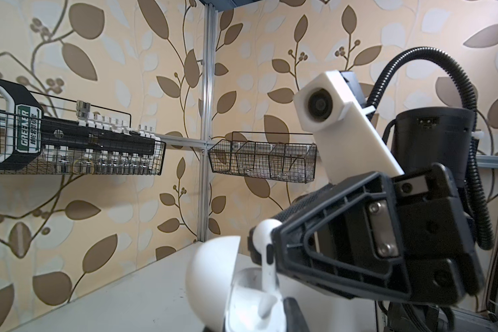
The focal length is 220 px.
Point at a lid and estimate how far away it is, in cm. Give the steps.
Pixel: (211, 265)
Edge pixels: (185, 277), (231, 286)
Span in the image = sqrt((231 - 185)**2 + (286 - 277)**2) = 47 px
True span ~ 1.7 cm
Depth = focal length * true span / span in the image = 220 * 1.7 / 47 = 8.0 cm
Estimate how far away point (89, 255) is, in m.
0.621
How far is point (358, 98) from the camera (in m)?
0.161
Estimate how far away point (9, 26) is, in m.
0.443
